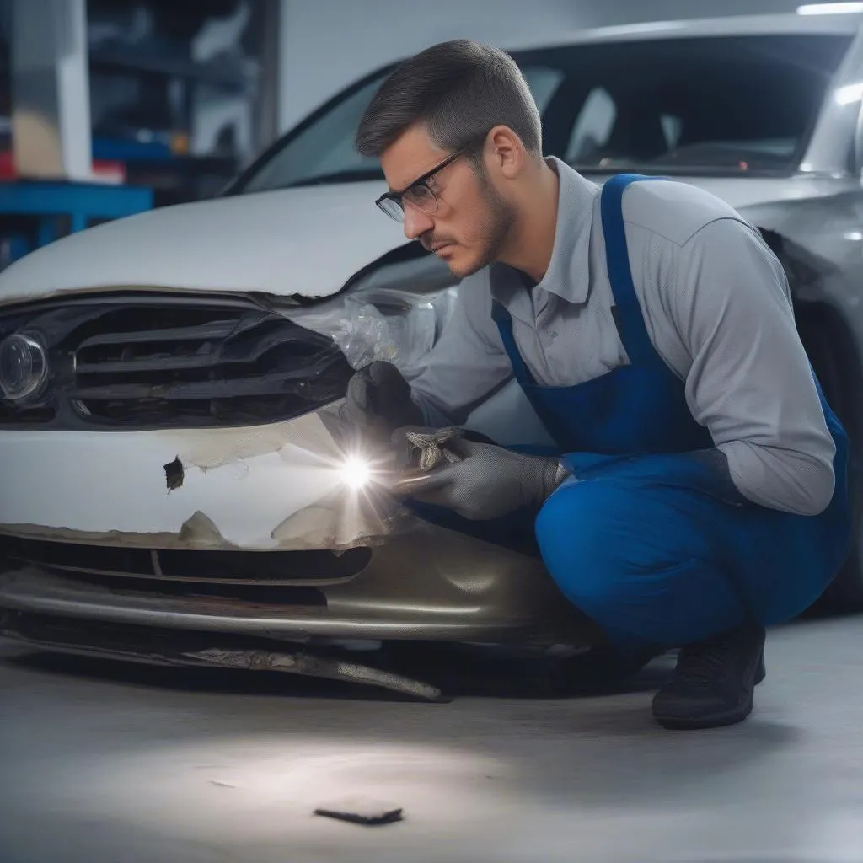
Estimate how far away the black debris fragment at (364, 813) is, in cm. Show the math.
Edges: (312, 814), (404, 816)
Real size: about 11.7 cm
Size in pixels = sqrt((404 - 312)^2 + (816 - 814)^2) = 92 px
Focal length: about 1530 px
Distance = focal length * real size / size in pixels = 1530 * 11.7 / 92 = 194.6 cm
